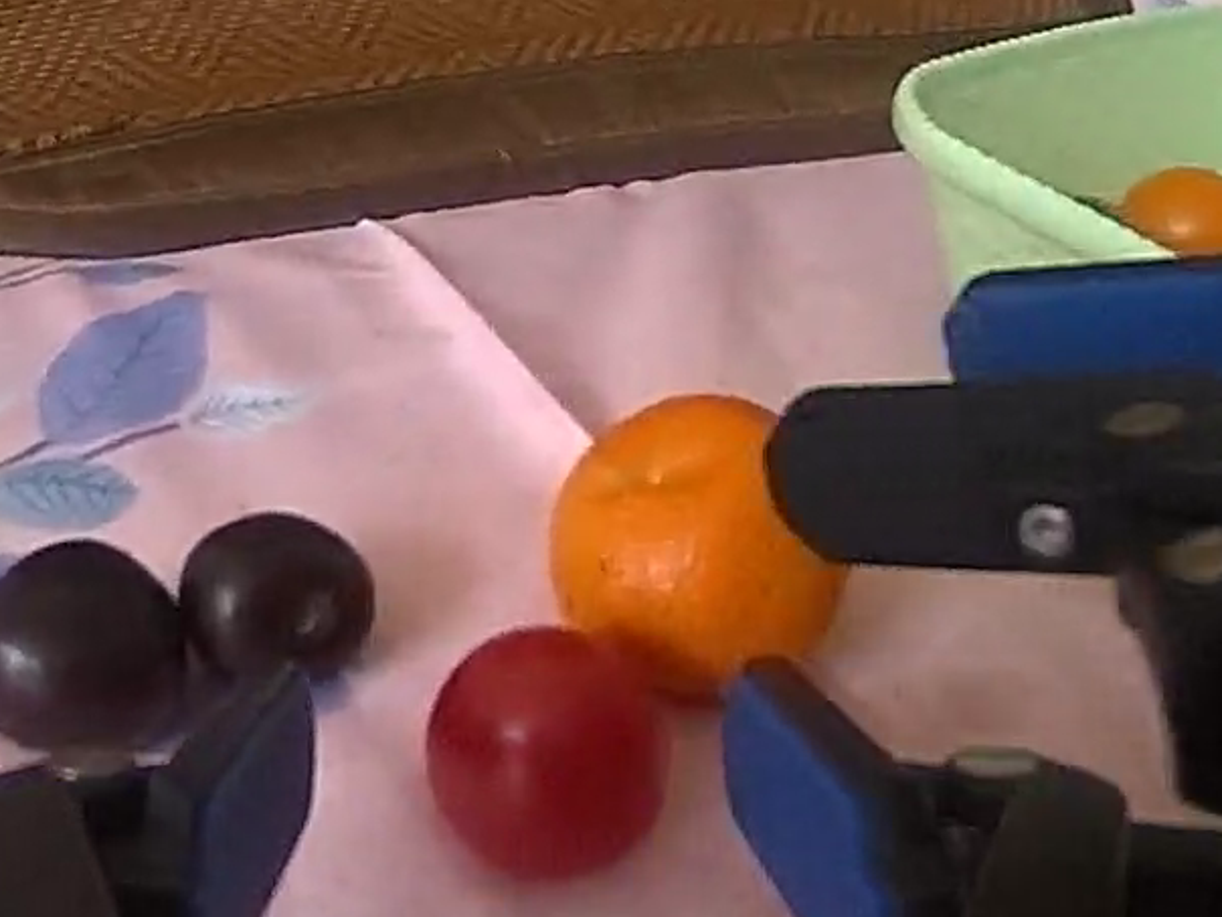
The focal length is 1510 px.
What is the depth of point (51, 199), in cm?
31.0
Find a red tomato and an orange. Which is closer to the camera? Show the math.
Red tomato: pixel (543, 737), depth: about 16.3 cm
Orange: pixel (678, 555), depth: about 18.8 cm
Comparison: 16.3 < 18.8
Closer: red tomato
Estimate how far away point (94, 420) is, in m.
0.249
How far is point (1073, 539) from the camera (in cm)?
11.9
